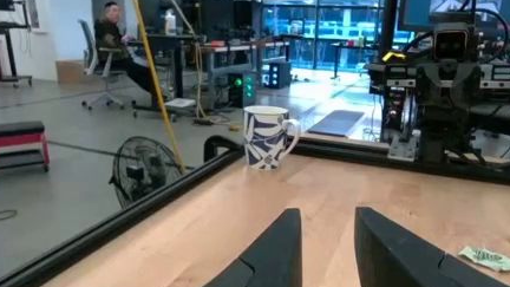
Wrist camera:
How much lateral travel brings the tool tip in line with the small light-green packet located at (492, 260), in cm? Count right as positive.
+22.1

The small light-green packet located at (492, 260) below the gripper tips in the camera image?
yes

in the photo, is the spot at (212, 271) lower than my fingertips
yes

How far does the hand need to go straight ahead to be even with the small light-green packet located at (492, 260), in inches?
10.7

